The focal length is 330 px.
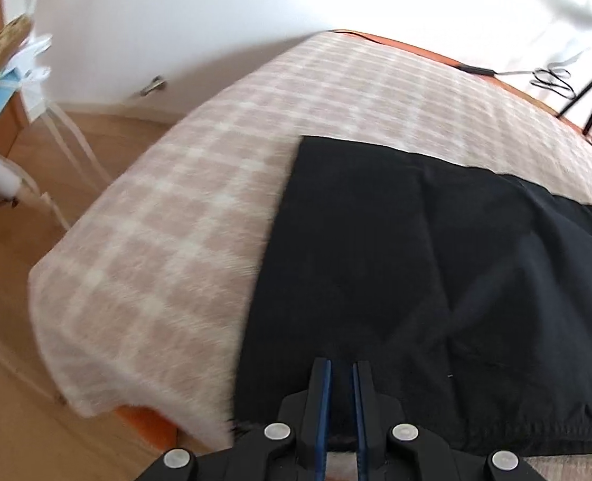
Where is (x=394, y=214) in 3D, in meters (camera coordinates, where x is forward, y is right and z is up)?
(0.189, 0.059, 0.017)

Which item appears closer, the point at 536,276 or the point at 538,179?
the point at 536,276

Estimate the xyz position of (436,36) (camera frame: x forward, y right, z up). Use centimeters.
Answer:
(47.8, 24.3, 39.5)

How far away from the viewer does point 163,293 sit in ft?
0.522

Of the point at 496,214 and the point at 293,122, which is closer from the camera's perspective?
the point at 496,214

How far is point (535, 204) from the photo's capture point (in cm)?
19.6

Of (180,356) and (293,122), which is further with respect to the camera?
(293,122)

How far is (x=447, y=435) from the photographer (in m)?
0.109

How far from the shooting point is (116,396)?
5.76 inches

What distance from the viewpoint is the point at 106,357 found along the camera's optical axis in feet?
0.455

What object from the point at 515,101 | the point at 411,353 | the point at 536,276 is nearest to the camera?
the point at 411,353

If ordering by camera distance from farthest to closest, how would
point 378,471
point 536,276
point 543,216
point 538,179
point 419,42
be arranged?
point 419,42 > point 538,179 > point 543,216 > point 536,276 > point 378,471

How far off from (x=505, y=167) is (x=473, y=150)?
36 mm

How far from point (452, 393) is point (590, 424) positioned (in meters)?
0.098

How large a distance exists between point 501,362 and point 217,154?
226 mm

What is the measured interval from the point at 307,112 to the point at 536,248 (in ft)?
0.711

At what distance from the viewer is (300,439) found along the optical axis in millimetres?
67

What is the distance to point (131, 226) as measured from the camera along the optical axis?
0.187 meters

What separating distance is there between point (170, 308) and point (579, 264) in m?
0.270

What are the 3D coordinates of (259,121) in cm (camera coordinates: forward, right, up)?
(26.0, -3.3, 10.1)

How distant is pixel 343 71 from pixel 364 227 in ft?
0.849

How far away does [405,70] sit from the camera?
1.253ft

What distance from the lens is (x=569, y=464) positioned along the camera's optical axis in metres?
0.093
